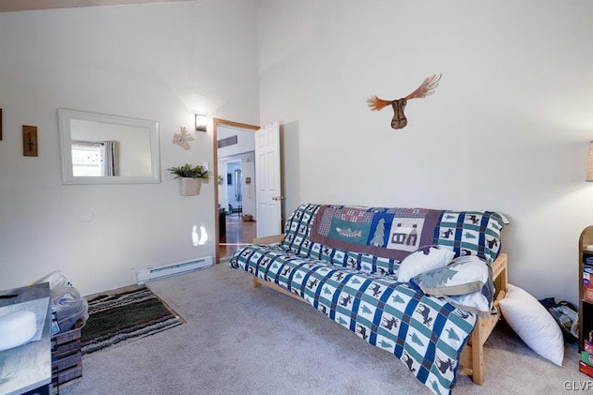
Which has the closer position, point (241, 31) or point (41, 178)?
point (41, 178)

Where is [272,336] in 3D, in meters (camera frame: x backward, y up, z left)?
(-1.82, -0.97, 0.17)

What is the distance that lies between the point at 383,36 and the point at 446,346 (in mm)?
2736

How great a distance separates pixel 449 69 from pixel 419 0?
73 cm

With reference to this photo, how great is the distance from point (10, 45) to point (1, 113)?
60cm

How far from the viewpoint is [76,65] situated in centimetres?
253

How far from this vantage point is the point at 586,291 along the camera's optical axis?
4.83ft

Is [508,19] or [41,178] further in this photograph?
[41,178]

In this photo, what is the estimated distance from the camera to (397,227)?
2.14 meters

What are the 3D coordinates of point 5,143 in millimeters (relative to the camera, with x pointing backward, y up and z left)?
(-2200, 461, 2472)

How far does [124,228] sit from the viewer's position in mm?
2831

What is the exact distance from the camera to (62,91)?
2457 mm

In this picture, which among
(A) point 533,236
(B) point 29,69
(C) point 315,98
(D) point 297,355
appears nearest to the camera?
(D) point 297,355

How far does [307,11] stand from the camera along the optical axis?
3.30 m

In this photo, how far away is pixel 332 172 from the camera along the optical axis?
10.4 feet

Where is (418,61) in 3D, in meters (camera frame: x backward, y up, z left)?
(-2.39, 1.26, -1.13)

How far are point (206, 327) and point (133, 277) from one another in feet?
4.88

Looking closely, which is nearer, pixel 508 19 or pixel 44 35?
pixel 508 19

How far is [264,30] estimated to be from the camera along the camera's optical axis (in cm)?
389

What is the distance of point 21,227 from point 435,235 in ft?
11.4

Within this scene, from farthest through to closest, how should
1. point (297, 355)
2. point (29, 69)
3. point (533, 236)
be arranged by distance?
1. point (29, 69)
2. point (533, 236)
3. point (297, 355)

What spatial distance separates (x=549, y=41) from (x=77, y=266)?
4351 mm

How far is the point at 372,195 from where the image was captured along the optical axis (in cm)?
280
